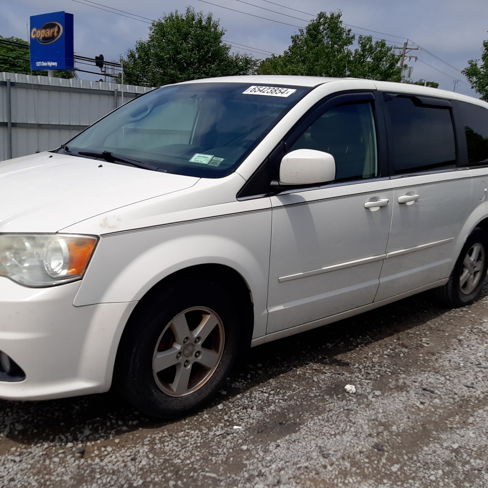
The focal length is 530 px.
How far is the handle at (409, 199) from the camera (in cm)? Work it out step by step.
Opposite edges: (397, 199), (418, 198)
Real size ≈ 13.3 cm
Size in pixels = √((418 − 397)² + (199 − 198)²) = 21 px
Distance = focal length × real size / size in pixels = 530 × 13.3 / 21 = 335.7 cm
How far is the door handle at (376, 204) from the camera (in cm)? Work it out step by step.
Opposite edges: (364, 208), (389, 199)
Real size ≈ 15.5 cm
Size in pixels = √((389 − 364)² + (208 − 199)²) = 27 px
Distance = focal length × real size / size in pixels = 530 × 15.5 / 27 = 304.3 cm
